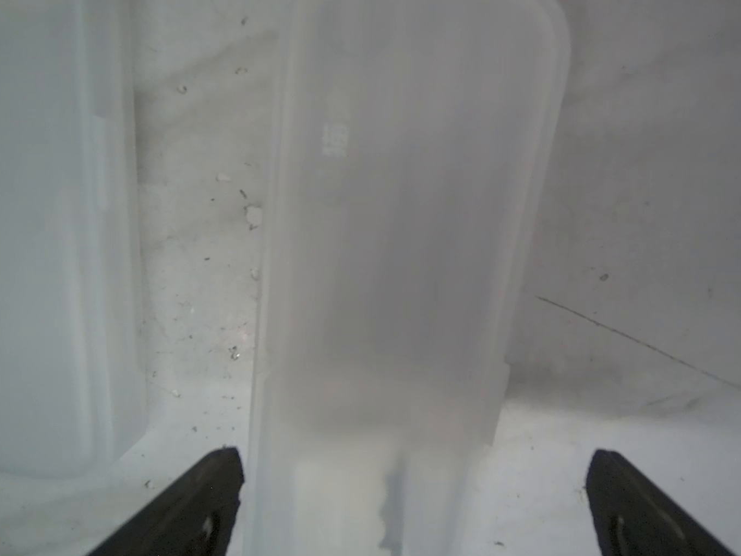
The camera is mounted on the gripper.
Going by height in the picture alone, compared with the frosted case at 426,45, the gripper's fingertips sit lower.
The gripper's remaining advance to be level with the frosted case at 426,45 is 2.3 inches.
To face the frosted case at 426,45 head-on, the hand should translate 0.1 inches right and 3.7 inches up.
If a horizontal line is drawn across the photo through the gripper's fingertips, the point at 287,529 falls below it.
